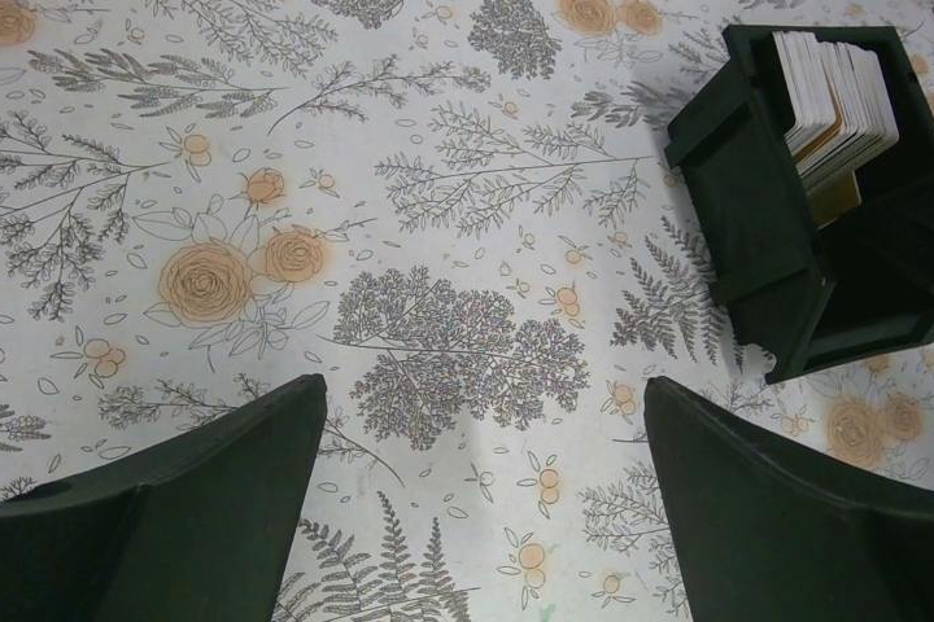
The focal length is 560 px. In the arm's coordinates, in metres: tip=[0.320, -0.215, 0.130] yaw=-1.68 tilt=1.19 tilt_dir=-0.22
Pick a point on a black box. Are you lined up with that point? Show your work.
Black box: at (746, 220)
Spot straight below the gripper: (418, 430)
Error right in the picture ≈ 0.166 m
Error up in the picture ≈ 0.112 m
Picture right, in the arm's axes = (cos(yaw), sin(yaw)) = (cos(-1.68), sin(-1.68)) = (-0.109, -0.994)
Picture up, in the arm's axes = (-sin(yaw), cos(yaw)) = (0.994, -0.109)
Move = error right · picture right + error up · picture up = 0.166 · (-0.109, -0.994) + 0.112 · (0.994, -0.109) = (0.093, -0.177) m
Goal = tip + move = (0.320, -0.215) + (0.093, -0.177) = (0.413, -0.392) m
Distance to move = √(0.093² + (-0.177)²) = 0.200 m
Lined up (within 0.02 m)? 0.200 ≥ 0.02, so no
